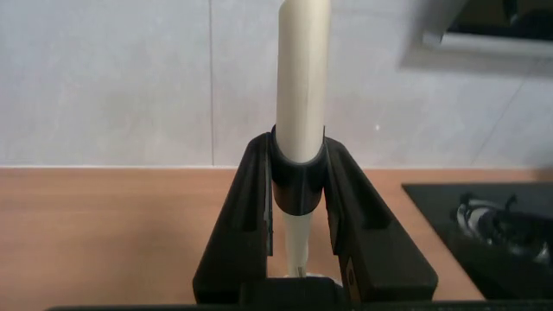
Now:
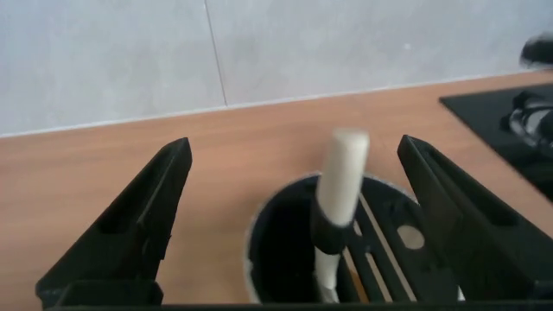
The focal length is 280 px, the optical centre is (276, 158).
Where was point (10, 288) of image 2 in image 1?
out of view
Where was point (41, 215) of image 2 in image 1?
[10, 263]
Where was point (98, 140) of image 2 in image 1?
[82, 185]
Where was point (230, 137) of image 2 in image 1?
[213, 199]
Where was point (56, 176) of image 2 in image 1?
[33, 220]
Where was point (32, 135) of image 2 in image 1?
[13, 169]
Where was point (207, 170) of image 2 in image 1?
[188, 232]
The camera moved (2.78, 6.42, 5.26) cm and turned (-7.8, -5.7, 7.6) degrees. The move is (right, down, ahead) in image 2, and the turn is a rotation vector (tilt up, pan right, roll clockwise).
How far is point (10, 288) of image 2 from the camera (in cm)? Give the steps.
Match in image 1: out of view, so can't triangulate
Estimated depth ≈ 36.8 cm
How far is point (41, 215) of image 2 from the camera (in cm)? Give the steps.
Match in image 1: (10, 263)
Lens distortion: too large to triangulate
Estimated depth ≈ 45.3 cm
